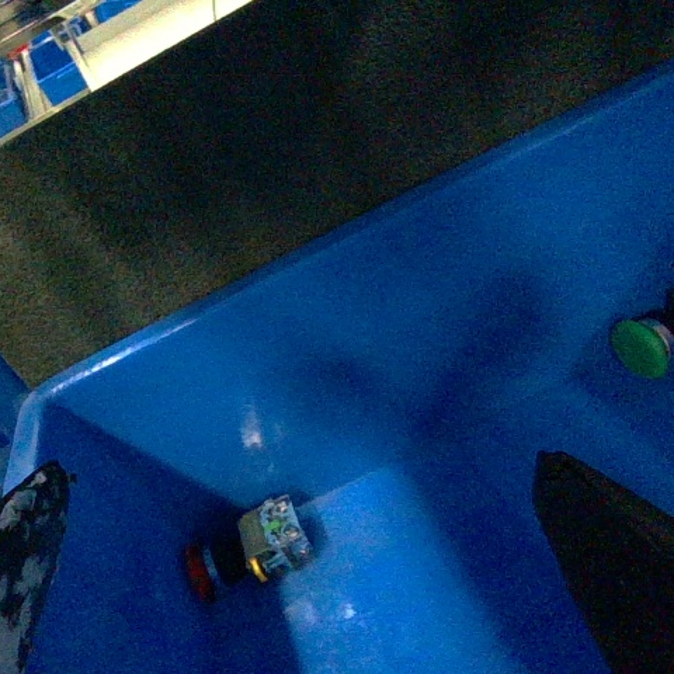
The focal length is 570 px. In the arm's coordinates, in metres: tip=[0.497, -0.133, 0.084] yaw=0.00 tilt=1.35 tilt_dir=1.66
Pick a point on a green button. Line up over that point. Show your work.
Green button: at (638, 344)
Spot straight below the gripper: below the picture
Error right in the picture ~ 0.147 m
Error up in the picture ~ 0.186 m
Picture right, in the arm's axes = (cos(yaw), sin(yaw)) = (cos(0.00), sin(0.00)) = (1.000, 0.000)
Picture up, in the arm's axes = (-sin(yaw), cos(yaw)) = (0.000, 1.000)
Move = error right * picture right + error up * picture up = 0.147 * (1.000, 0.000) + 0.186 * (0.000, 1.000) = (0.147, 0.186) m
Target = tip + move = (0.497, -0.133) + (0.147, 0.186) = (0.644, 0.053) m
Length of the move = sqrt(0.147**2 + 0.186**2) = 0.237 m
Already lined up (within 0.02 m)? 0.237 >= 0.02, so no
